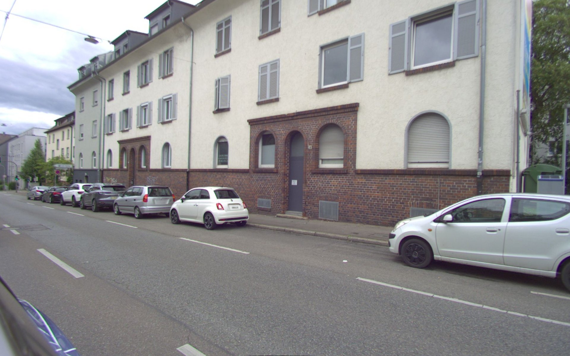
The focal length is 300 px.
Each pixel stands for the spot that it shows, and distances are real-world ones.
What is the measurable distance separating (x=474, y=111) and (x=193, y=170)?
47.0ft

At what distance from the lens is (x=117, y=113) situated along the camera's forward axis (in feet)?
85.4

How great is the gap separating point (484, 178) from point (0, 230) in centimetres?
1485

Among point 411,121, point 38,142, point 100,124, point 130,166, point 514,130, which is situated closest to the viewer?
point 514,130

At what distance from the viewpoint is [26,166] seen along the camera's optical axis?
68078mm

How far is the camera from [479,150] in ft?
27.3

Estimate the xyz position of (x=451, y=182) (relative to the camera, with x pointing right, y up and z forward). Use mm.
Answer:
(5063, -164, 8759)

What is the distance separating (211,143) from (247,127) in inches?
119

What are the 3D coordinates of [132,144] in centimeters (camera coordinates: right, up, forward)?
(-1183, 255, 2365)

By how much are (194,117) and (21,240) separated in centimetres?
1132

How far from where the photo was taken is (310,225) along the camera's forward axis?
10.7 m

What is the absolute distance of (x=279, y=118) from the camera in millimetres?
13161

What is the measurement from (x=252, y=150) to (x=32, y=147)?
81243mm

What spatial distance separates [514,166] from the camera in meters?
7.84

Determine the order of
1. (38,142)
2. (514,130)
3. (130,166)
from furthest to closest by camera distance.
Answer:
(38,142) > (130,166) > (514,130)

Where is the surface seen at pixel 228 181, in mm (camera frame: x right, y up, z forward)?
(-2759, -227, 15671)

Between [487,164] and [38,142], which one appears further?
[38,142]

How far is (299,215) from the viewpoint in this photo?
12.6 meters

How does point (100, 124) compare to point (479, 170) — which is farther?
point (100, 124)

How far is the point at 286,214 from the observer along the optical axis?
1300 cm

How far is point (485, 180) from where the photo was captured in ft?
26.9

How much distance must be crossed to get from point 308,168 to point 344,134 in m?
2.01

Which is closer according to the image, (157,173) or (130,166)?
(157,173)
